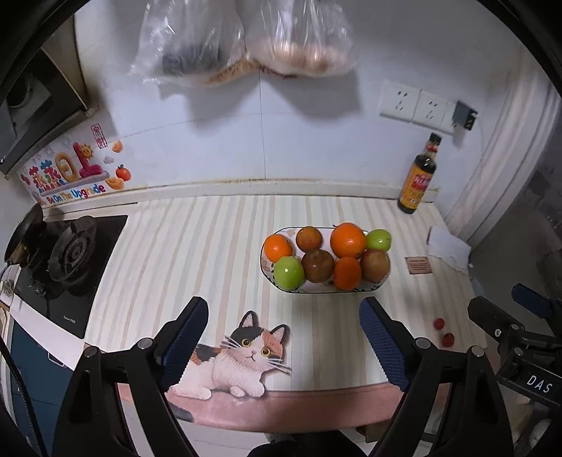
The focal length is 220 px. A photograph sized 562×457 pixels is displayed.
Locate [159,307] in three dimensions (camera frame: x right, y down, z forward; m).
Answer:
(-0.256, 0.142, 0.381)

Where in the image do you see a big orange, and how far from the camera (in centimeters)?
(348,241), 39.5 centimeters

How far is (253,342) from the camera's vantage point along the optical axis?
0.349 metres

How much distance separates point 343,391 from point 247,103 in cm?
57.6

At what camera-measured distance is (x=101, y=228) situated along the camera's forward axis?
0.511 m

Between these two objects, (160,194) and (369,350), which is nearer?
(369,350)

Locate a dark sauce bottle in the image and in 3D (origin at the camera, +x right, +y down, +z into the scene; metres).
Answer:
[418, 181], at (0.342, -0.146, 0.453)

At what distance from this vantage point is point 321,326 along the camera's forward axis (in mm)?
367

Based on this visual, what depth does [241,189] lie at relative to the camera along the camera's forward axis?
1.838 ft

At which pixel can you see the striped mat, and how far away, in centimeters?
(197, 253), 46.2 centimeters

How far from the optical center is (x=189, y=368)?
0.311m

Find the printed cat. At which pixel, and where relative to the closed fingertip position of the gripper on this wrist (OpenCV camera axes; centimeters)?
[242,362], offset (-6.9, 17.7, 19.5)

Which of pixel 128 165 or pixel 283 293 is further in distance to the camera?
pixel 128 165

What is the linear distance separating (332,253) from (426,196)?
39.7 cm

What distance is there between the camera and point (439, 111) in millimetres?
342

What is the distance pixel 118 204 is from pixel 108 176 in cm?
11.0

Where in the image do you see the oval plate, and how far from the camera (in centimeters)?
[278, 285], 37.9 centimeters

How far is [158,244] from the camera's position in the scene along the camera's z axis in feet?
1.565

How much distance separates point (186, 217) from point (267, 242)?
266mm

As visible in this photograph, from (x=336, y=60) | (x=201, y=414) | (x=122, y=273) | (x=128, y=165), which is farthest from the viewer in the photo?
(x=128, y=165)

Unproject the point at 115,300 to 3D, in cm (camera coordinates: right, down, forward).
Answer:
(-39.3, 14.3, 38.0)

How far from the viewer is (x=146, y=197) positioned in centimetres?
56.6
